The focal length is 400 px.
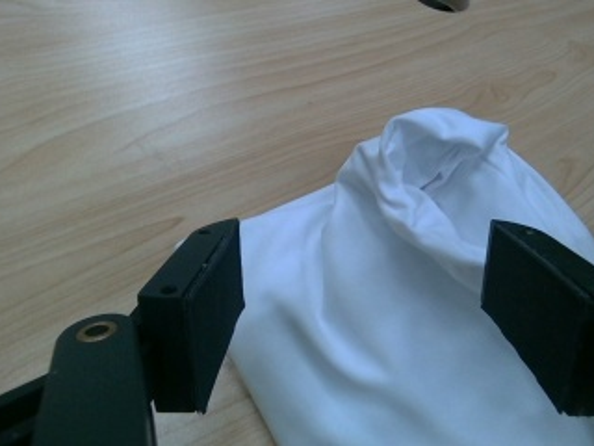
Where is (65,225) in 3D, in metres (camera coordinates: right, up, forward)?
(-0.091, -0.001, 0.166)

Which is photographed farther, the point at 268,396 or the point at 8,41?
the point at 8,41

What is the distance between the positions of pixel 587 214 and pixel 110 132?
239mm

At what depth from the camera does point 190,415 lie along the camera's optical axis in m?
0.134

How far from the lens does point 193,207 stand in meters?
0.176

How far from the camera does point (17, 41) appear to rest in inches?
8.70

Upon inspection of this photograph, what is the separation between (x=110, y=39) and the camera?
0.753ft

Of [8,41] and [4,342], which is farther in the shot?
[8,41]

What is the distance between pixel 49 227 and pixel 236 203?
73 mm

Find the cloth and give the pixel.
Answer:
(418, 249)

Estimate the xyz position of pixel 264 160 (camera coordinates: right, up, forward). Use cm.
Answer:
(-1.5, 3.0, 19.4)

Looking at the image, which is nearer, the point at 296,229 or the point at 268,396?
the point at 268,396

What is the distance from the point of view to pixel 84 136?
191mm

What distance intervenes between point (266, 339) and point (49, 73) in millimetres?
180

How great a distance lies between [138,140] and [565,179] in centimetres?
22.0

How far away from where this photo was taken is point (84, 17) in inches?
9.35

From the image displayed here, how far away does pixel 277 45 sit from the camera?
243 mm

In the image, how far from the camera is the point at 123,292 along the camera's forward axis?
0.154 m
